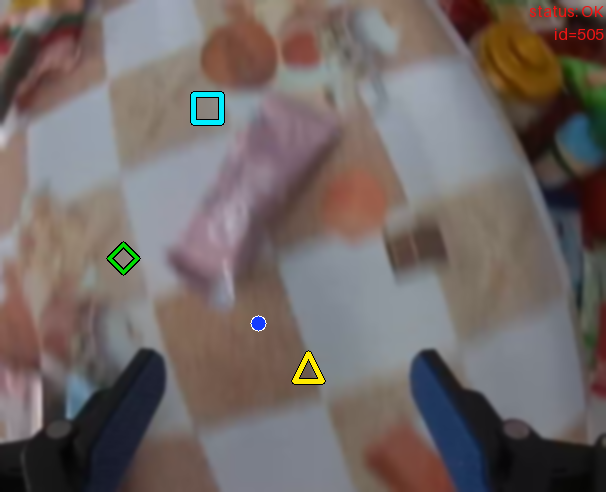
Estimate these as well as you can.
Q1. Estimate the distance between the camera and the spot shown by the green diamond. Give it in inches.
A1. 6.6 in

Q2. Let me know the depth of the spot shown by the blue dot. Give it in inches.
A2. 6.4 in

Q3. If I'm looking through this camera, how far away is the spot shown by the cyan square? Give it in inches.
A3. 6.9 in

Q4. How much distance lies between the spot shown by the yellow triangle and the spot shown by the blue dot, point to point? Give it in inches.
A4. 1.2 in

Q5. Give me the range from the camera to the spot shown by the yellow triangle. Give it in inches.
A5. 6.2 in

